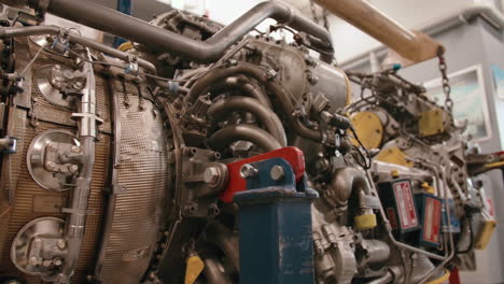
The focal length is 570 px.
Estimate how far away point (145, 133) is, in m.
1.001
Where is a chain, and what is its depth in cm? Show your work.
Position in the image: (445, 80)
Endpoints: (439, 47), (450, 111)
Apparent size = √((450 - 439)² + (111 - 47)²) = 65 px
Actual size ≈ 26.1 cm
Distance = focal length · actual size / apparent size = 570 · 26.1 / 65 = 228.9 cm
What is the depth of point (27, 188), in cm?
88.2
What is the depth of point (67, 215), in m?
0.905
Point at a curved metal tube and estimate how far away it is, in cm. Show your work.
Position in the image: (267, 84)
Endpoints: (208, 72), (324, 137)
Apparent size = √((324 - 208)² + (137 - 72)²) = 133 px
Actual size ≈ 27.6 cm
Distance = focal length · actual size / apparent size = 570 · 27.6 / 133 = 118.3 cm
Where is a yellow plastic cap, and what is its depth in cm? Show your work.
Position in the image: (486, 235)
Endpoints: (477, 249), (493, 219)
Apparent size = √((493 - 477)² + (249 - 219)²) = 34 px
Actual size ≈ 10.9 cm
Distance = focal length · actual size / apparent size = 570 · 10.9 / 34 = 182.7 cm
